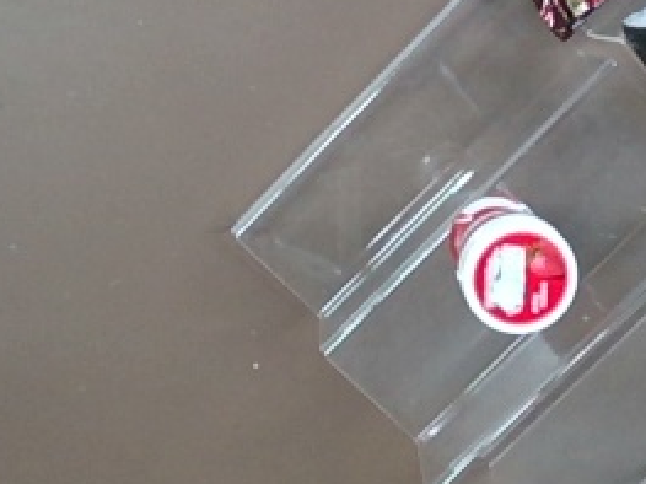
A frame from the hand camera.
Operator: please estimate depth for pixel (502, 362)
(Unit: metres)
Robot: around 0.563m
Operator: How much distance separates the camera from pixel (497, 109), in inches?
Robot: around 23.1in
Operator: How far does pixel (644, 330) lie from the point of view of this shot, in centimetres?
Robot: around 51.3cm
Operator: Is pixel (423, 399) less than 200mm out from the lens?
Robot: no
